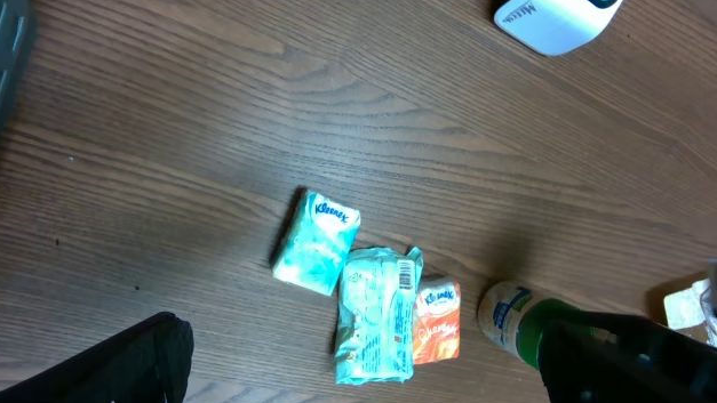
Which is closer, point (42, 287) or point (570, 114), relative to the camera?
point (42, 287)

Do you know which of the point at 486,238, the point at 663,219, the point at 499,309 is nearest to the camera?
the point at 499,309

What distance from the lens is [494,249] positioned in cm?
38.9

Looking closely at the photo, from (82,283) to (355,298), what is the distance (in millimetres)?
207

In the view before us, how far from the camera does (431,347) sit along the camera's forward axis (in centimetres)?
34.1

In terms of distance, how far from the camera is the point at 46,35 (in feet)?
0.820

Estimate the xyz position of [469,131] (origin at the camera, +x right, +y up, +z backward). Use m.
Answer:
(0.109, 0.069, -0.365)

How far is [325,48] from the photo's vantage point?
311 mm

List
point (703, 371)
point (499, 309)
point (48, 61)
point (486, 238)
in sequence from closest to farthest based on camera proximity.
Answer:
point (703, 371) → point (48, 61) → point (499, 309) → point (486, 238)

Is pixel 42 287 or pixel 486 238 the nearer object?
pixel 42 287

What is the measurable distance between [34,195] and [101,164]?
0.046 metres

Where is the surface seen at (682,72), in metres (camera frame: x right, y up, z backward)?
(0.403, 0.161, -0.455)

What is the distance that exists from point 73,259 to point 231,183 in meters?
0.123

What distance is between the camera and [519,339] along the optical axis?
313 mm

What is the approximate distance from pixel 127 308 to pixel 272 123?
0.182m

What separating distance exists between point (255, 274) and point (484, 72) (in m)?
0.286

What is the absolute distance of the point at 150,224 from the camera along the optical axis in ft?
0.925

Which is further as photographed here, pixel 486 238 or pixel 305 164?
pixel 486 238

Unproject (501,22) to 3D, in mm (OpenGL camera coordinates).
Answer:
(136, 171, -352)

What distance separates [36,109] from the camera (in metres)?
0.252

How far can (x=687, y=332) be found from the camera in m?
0.462

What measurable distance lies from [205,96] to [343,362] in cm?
24.4

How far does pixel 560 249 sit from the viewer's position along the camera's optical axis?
42.0 centimetres
